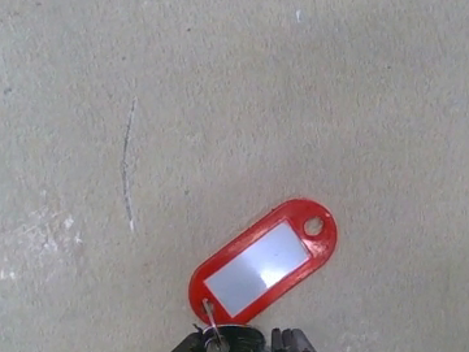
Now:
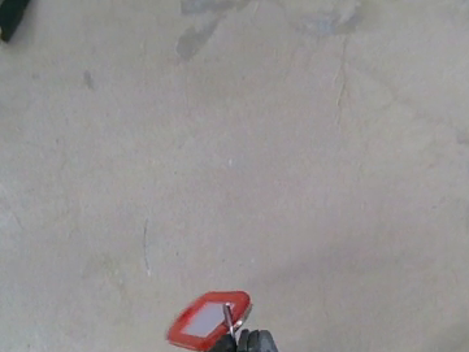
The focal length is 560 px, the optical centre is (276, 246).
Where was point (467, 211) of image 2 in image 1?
out of view
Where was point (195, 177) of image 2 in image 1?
[228, 40]
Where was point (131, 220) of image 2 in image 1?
[99, 120]
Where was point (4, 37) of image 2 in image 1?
out of view
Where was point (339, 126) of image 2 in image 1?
out of view
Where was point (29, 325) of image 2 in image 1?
out of view
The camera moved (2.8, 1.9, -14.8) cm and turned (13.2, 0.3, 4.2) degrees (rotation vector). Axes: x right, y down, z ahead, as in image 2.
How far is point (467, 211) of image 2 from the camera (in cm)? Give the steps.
Match in image 1: out of view, so can't triangulate
Depth by eye ≈ 34.2 cm
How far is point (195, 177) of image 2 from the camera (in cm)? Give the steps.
Match in image 1: (228, 40)
Lens distortion: small
With the camera's turn undone = (228, 40) rotated by (-13.2, -0.3, -4.2) degrees = (218, 181)
Parallax in x = 218 - 195 = 23 px
Pixels from centre = 218 - 276 = -58 px
Depth = (focal length · move right - pixels from centre · move ahead) / parallax = (560 · 2.8 - (-58) · (-14.8)) / 23 = (1568 - 858.4) / 23 = 709.6 / 23 = 30.9 cm
